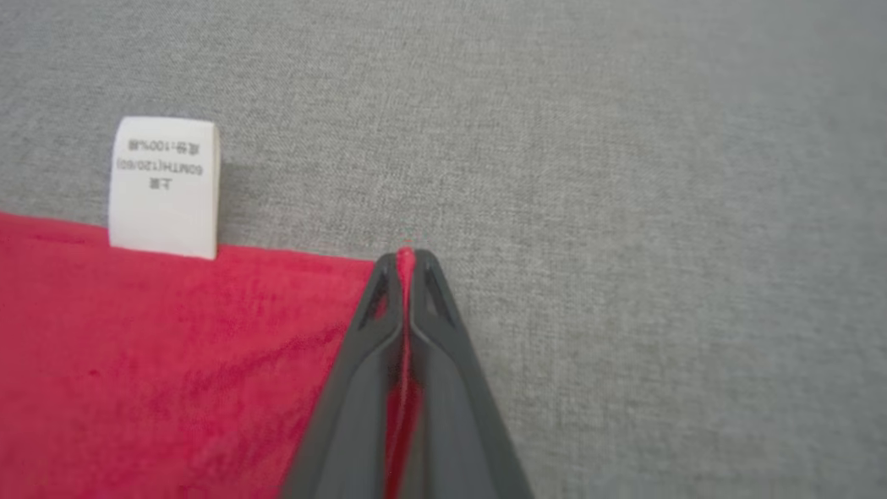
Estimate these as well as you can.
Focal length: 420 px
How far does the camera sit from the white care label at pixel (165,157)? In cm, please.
9.4
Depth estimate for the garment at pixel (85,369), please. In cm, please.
8.5
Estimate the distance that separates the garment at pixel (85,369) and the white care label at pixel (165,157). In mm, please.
48
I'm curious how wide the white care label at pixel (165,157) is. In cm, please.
2.5
